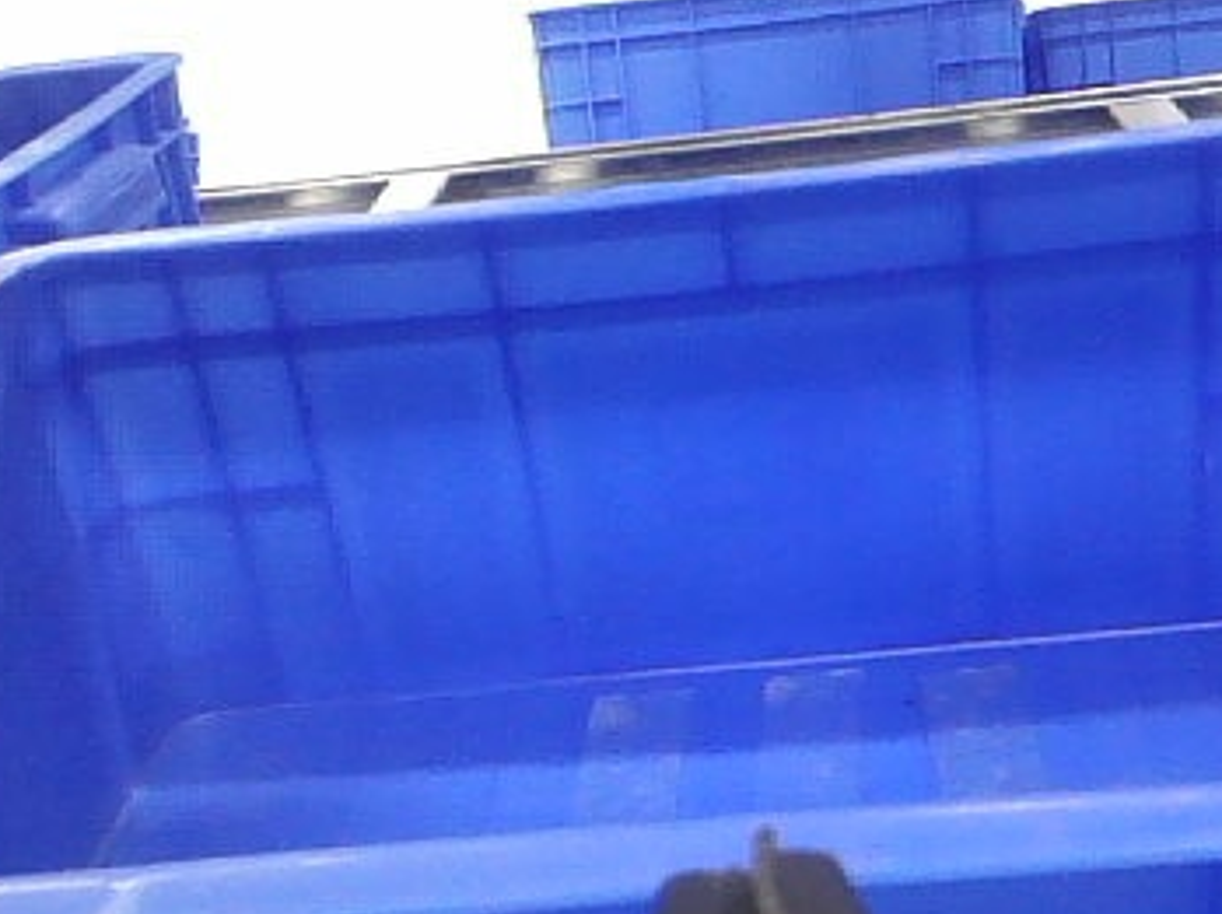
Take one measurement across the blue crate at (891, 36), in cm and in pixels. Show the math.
Real size ~ 40.2 cm
Opposite edges: (539, 81), (1019, 26)
Apparent size = sqrt((1019 - 539)**2 + (81 - 26)**2) = 483 px
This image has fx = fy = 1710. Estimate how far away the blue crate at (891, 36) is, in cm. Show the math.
Depth = focal length * real size / apparent size = 1710 * 40.2 / 483 = 142.3 cm
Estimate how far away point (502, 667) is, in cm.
54.6
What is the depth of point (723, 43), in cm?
143.0
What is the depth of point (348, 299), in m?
0.495
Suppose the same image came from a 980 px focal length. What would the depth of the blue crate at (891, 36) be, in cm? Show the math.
Depth = focal length * real size / apparent size = 980 * 40.2 / 483 = 81.6 cm
